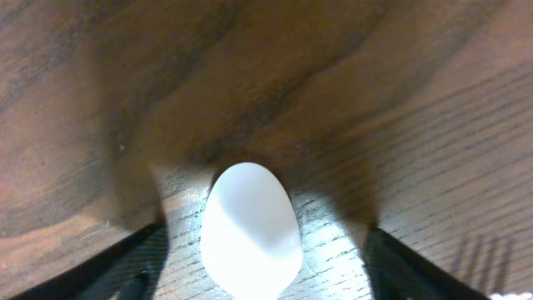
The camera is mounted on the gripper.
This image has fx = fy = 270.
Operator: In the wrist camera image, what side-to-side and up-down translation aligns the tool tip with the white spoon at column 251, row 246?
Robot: It needs 4 millimeters left and 5 millimeters up.
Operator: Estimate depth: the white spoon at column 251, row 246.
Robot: Somewhere near 88 millimeters.
